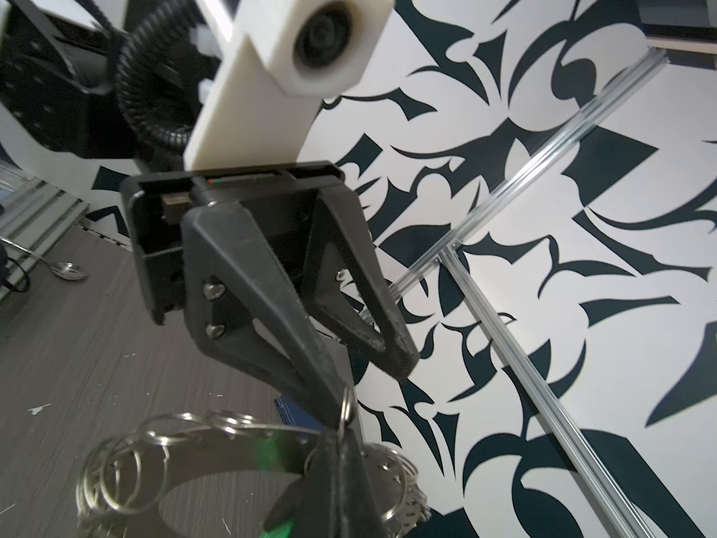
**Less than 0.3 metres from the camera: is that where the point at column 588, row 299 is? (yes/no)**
no

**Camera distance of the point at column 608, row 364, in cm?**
approx. 50.7 centimetres

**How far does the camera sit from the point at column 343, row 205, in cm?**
approx. 13.6 centimetres

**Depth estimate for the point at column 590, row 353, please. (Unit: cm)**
approx. 52.9 centimetres

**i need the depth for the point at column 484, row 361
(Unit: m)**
approx. 0.650 metres

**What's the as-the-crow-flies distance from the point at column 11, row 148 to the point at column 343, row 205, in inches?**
approx. 29.5 inches

